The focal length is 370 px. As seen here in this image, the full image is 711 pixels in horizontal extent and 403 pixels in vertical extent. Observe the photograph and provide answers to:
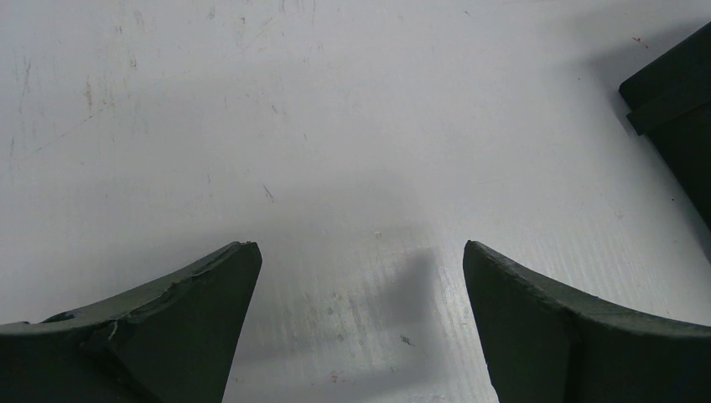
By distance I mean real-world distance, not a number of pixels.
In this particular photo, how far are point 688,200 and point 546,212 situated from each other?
88mm

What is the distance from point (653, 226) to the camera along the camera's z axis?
0.19 metres

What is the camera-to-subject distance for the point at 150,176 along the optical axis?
16.2 cm

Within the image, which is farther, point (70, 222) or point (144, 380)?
point (70, 222)

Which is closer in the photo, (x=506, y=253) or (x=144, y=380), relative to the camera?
(x=144, y=380)

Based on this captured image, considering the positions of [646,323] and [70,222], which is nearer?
[646,323]

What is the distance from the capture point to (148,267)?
0.15 metres

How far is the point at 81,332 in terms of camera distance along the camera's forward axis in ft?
0.19

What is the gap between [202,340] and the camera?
0.10 m

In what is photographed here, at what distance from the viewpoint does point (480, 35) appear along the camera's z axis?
217mm

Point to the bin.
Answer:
(675, 93)

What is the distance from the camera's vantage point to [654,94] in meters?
0.19

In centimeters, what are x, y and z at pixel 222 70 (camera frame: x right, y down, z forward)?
(-7.1, -6.9, 18.5)

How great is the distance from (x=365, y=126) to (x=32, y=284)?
156mm

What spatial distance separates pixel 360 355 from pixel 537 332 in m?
0.08

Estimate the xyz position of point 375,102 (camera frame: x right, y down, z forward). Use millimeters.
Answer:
(7, -54, 191)

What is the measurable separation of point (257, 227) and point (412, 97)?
105 mm

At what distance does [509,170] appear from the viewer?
18.8 centimetres
